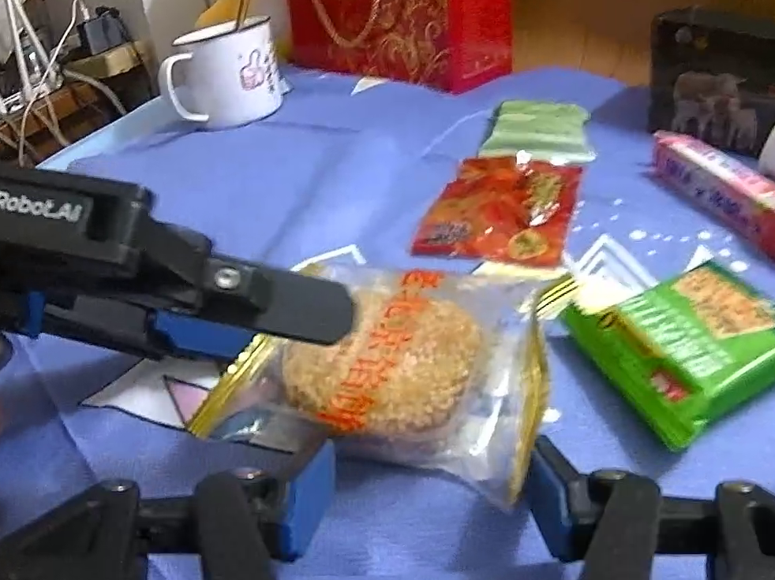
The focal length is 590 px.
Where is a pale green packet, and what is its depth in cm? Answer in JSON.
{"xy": [535, 130], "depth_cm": 32.9}
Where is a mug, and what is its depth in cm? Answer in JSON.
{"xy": [226, 75], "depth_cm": 43.9}
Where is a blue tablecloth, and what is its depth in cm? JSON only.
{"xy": [360, 172], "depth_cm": 33.5}
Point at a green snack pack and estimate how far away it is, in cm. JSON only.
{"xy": [691, 340], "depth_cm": 17.6}
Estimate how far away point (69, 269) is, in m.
0.12
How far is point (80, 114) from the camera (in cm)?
68.0
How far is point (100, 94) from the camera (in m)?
0.68
